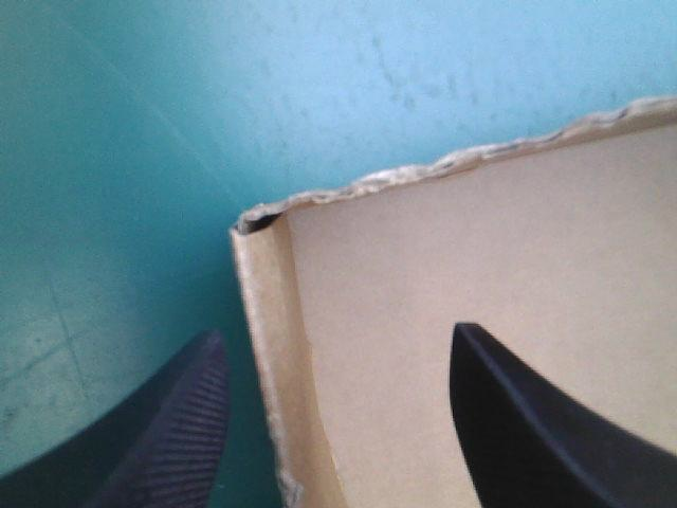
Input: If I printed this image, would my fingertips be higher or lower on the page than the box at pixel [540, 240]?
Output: Lower
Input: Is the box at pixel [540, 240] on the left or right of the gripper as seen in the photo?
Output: Right
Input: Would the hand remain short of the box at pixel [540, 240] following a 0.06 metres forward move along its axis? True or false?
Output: True
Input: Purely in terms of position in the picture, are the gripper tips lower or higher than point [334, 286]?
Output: Lower
